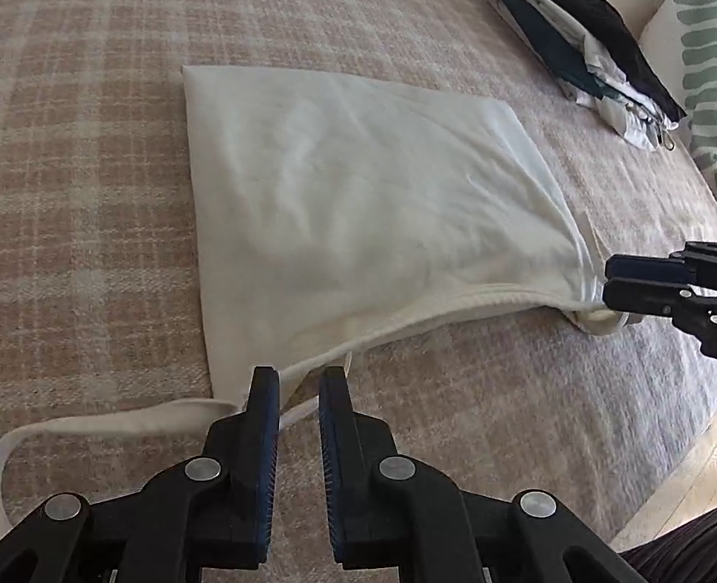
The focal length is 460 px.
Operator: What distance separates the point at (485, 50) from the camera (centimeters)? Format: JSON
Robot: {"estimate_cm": 38.0}
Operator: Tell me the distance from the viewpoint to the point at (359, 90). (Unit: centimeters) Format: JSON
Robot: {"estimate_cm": 23.1}
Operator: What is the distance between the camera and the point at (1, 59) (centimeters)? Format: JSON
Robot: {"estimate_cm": 16.2}
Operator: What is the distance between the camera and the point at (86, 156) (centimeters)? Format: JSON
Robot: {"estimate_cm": 16.5}
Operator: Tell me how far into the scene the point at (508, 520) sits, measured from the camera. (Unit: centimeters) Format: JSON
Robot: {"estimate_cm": 7.1}
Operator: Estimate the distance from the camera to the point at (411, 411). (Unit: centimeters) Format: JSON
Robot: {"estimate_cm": 18.3}
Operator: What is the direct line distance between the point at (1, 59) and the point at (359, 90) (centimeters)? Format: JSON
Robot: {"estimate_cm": 20.1}
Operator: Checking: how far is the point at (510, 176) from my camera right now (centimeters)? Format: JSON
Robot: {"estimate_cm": 24.6}
